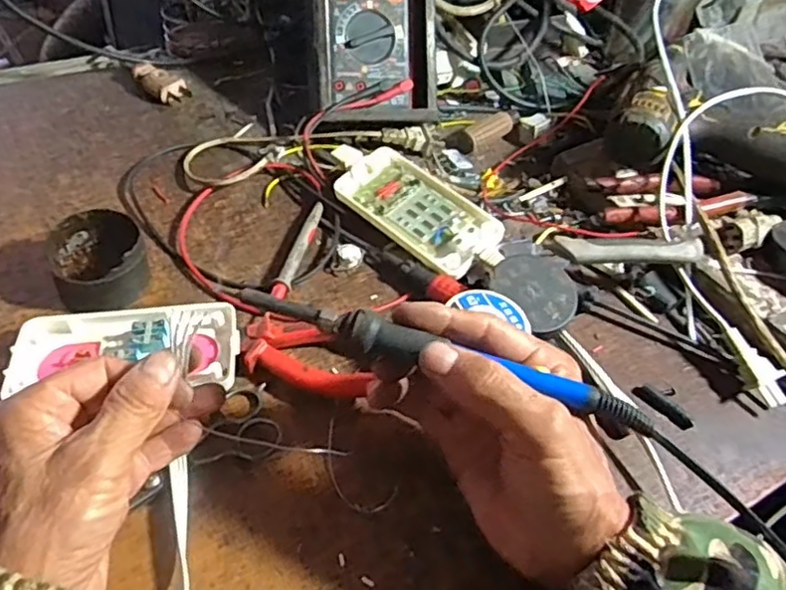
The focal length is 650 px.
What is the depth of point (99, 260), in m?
0.40
